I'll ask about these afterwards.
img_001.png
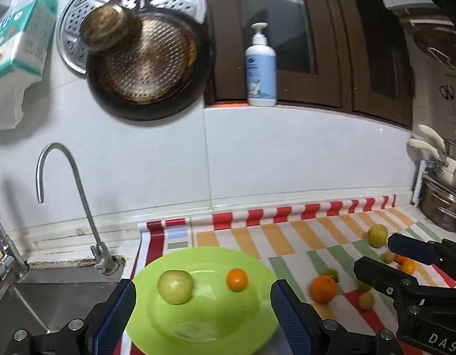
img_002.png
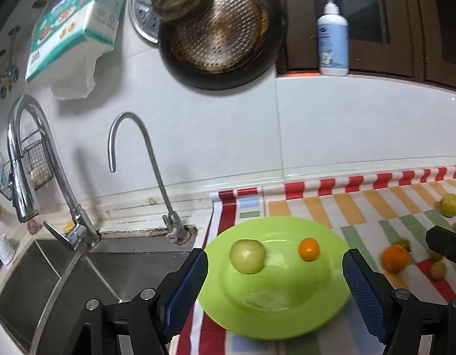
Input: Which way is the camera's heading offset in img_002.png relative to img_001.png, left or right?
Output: left
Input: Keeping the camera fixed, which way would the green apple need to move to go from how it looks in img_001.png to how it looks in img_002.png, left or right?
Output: right
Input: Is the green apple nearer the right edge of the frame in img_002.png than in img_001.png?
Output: yes
